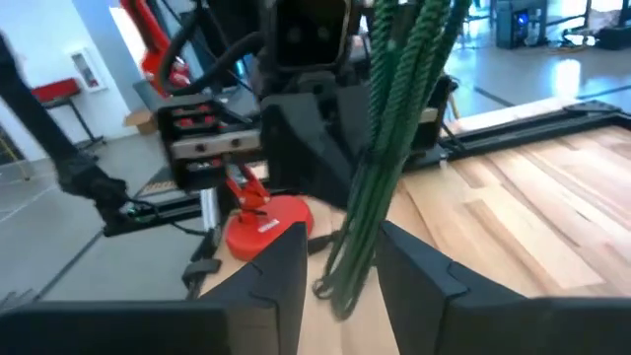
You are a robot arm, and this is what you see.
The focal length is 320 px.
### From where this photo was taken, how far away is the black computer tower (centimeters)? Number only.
418.2

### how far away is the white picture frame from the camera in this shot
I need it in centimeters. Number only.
469.2

